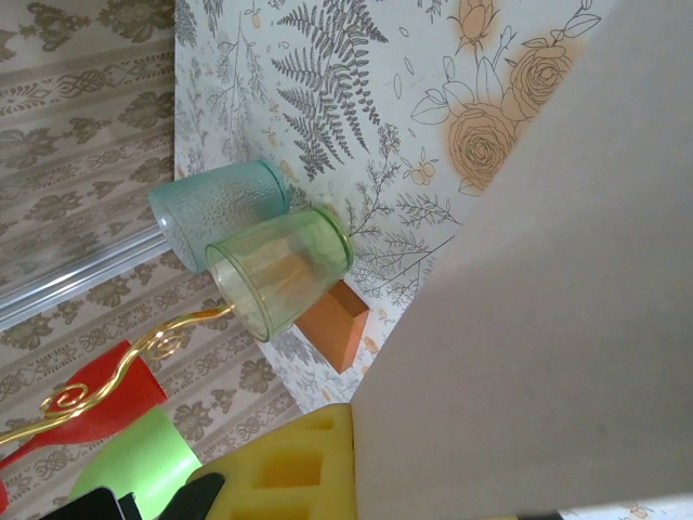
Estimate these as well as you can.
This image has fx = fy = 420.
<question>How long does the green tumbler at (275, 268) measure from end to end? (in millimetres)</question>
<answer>109 millimetres.</answer>
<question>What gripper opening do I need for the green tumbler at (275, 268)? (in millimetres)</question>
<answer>69 millimetres.</answer>
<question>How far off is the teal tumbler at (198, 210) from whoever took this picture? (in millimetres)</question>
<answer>321 millimetres.</answer>
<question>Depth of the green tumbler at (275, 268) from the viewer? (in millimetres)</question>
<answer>289 millimetres.</answer>
